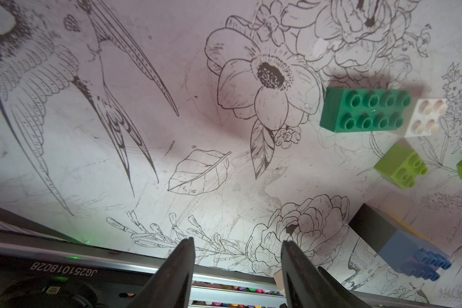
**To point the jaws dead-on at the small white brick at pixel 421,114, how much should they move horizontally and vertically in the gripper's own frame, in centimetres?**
15.7cm to the right; 4.8cm up

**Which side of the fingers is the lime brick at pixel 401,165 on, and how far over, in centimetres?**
15.9cm to the right

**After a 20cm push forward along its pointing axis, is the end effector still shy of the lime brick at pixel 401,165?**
no

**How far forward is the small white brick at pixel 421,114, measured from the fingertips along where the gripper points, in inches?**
3.3in

